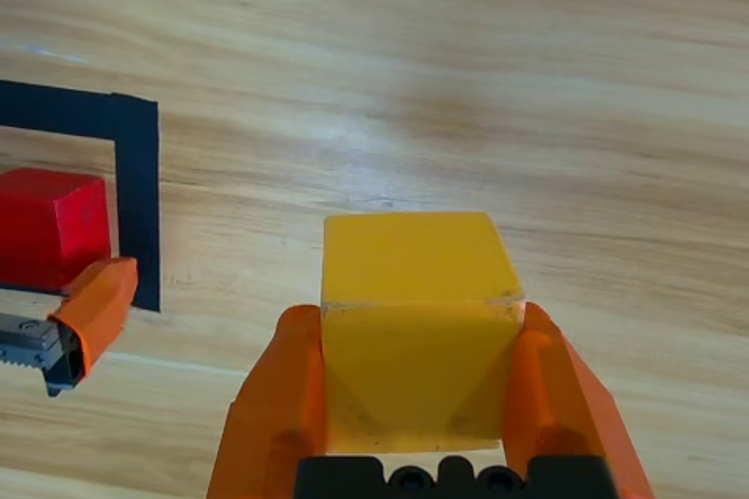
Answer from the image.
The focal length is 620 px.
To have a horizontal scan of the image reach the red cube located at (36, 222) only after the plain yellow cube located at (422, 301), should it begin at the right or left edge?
Right
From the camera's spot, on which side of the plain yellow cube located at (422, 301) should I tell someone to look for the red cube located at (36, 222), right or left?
Left
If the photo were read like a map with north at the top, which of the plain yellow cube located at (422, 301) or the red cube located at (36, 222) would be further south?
The plain yellow cube
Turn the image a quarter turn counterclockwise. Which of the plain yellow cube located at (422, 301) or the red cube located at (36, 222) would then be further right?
The plain yellow cube
